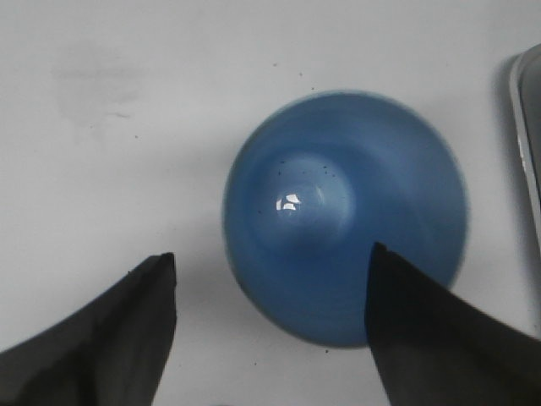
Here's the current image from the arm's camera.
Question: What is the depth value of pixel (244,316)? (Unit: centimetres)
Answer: About 19.9 cm.

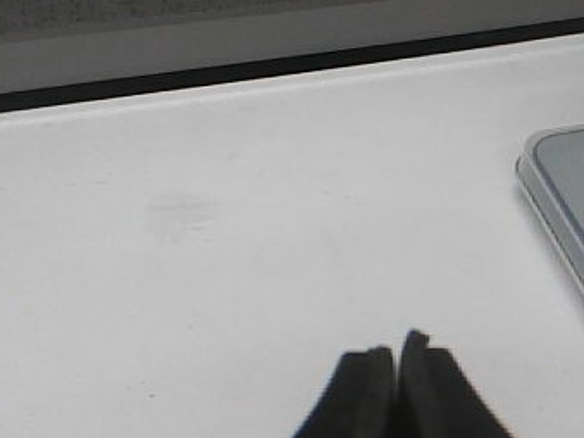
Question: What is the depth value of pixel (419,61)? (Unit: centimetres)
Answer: About 61.3 cm.

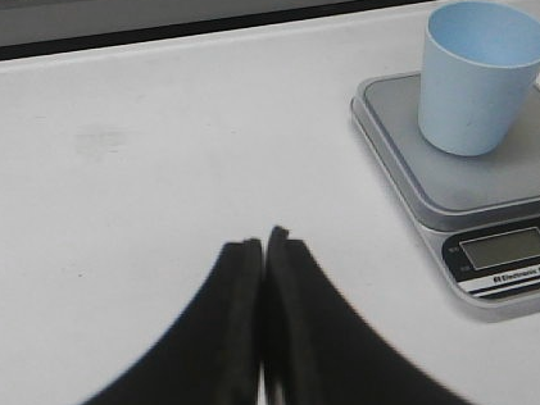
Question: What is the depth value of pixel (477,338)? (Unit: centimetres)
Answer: About 37.6 cm.

